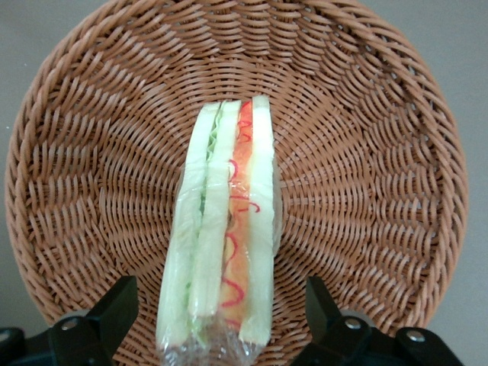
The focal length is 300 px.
### How big is the gap between the gripper tips and the triangular white-bread sandwich at 226,229?
4.4cm

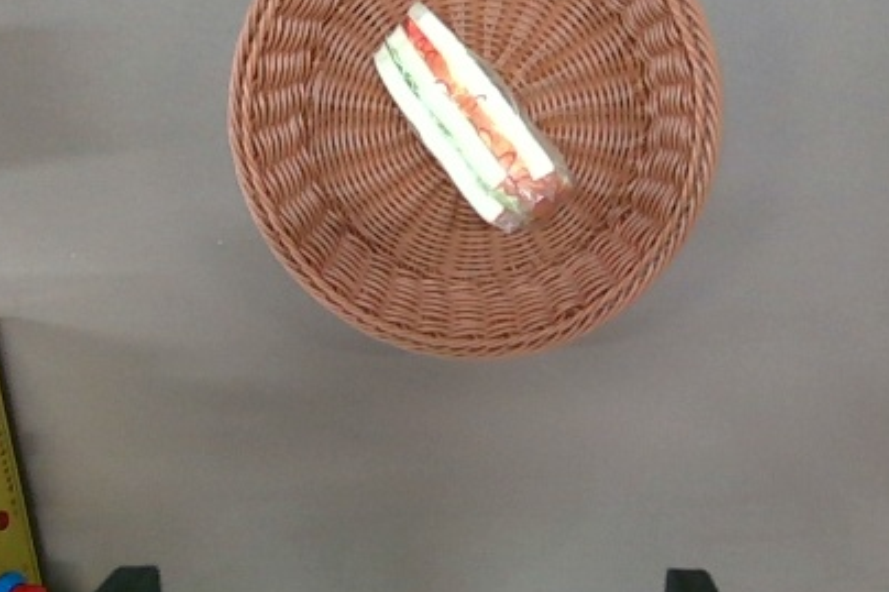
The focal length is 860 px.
### How big is the gap between the gripper tips and the round reddish-brown wicker basket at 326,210?
42.9cm

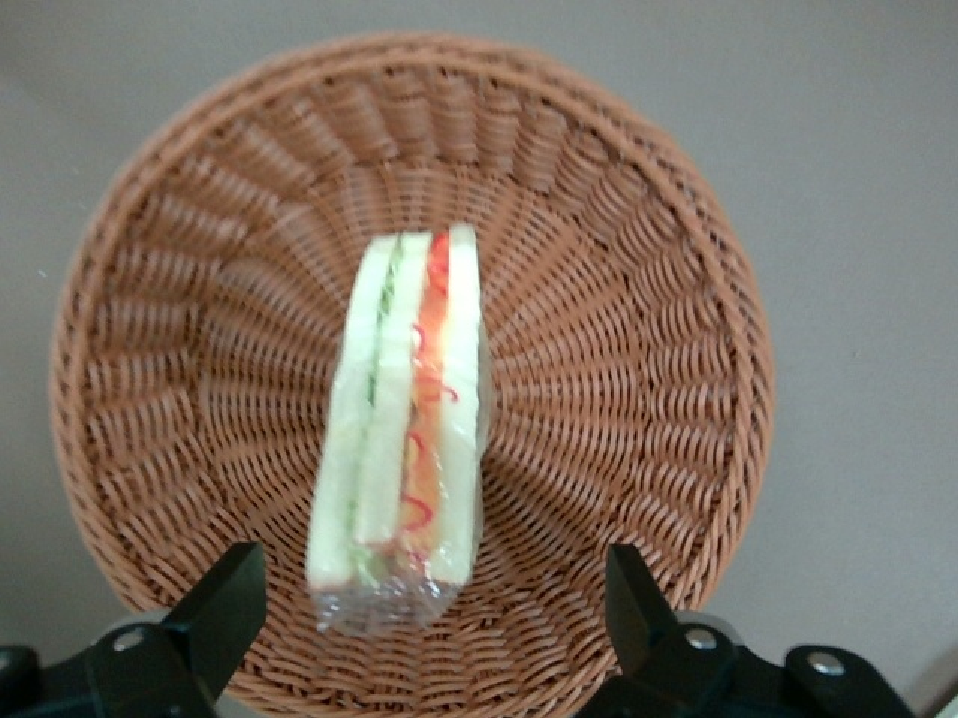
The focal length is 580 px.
### How big is the gap between the gripper tips and the basket at 629,286?
16.5cm

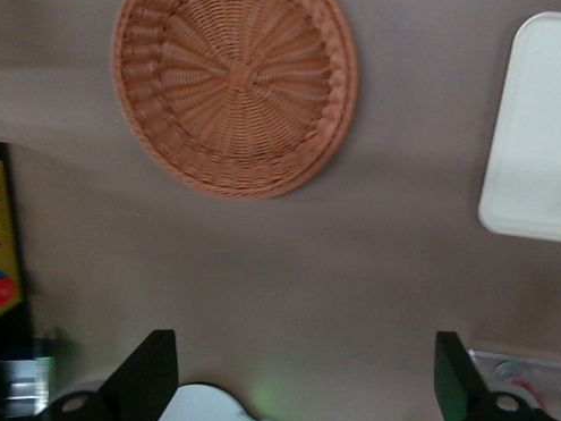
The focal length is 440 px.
### How big is the gap between the gripper tips and the basket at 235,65?
44.8cm

